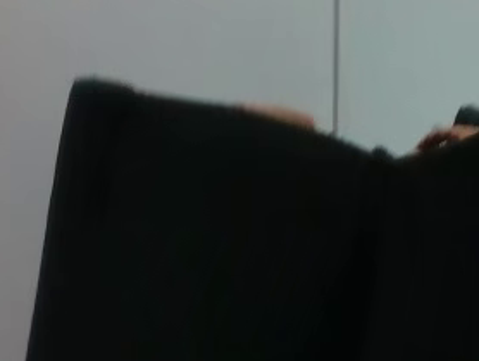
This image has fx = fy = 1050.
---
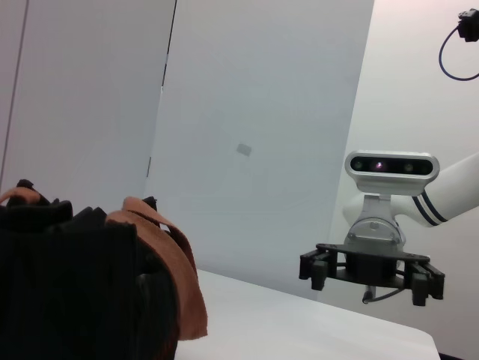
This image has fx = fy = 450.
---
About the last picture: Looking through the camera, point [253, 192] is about 964 millimetres away.
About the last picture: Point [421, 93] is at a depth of 2114 millimetres.
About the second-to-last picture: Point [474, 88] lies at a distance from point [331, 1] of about 145 millimetres.
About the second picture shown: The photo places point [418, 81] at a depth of 2116 millimetres.
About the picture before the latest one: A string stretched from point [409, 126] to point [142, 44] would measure 205 millimetres.
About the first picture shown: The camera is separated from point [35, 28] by 468 millimetres.
